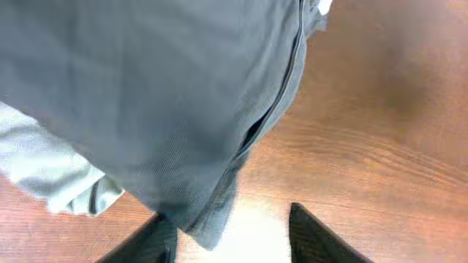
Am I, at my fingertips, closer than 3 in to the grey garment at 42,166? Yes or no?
no

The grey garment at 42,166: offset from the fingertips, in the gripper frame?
left by 5.7 in, down by 1.2 in, forward by 3.0 in

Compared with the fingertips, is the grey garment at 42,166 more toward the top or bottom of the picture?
top

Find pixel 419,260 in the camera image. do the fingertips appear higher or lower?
higher

